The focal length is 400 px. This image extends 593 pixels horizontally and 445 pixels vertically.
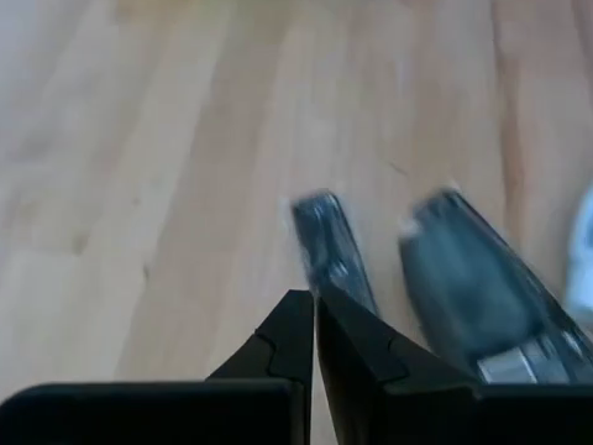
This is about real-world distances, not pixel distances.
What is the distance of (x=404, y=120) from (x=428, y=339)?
0.434ft

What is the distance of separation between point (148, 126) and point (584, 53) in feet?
0.915

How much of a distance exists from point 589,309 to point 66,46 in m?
0.398

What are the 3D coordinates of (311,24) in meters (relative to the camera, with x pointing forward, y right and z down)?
(0.295, 0.011, -0.146)

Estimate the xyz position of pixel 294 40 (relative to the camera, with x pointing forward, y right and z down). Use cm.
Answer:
(29.0, -0.2, -13.2)

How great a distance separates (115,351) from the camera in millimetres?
204

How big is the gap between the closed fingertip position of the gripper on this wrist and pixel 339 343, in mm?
30

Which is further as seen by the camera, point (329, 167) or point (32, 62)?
point (32, 62)

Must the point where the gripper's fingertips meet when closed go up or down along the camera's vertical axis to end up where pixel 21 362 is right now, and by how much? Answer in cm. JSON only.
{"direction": "down", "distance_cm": 5.7}

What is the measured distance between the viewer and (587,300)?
173 millimetres

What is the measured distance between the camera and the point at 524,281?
16.1 centimetres

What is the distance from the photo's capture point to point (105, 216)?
0.243 metres

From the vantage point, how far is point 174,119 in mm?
272

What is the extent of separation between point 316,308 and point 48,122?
288 millimetres

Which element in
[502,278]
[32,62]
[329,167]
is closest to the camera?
[502,278]

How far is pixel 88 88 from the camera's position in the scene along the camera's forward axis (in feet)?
0.982

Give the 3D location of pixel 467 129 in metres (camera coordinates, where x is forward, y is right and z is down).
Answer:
(0.238, 0.099, -0.054)

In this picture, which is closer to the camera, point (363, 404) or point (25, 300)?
point (363, 404)

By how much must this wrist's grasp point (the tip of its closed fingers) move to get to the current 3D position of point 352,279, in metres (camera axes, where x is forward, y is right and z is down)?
(0.096, 0.025, 0.009)

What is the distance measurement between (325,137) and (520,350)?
0.154m

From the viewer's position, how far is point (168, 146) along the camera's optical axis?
26.2cm

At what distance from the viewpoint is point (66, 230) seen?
0.796 ft

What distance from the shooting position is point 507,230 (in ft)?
0.682

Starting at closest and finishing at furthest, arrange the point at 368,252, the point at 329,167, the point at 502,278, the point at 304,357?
the point at 304,357 → the point at 502,278 → the point at 368,252 → the point at 329,167

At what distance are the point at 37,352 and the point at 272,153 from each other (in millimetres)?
175

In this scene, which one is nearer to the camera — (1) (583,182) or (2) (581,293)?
(2) (581,293)

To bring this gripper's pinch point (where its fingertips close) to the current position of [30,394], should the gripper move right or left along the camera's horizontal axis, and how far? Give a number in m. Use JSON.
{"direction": "left", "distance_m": 0.027}
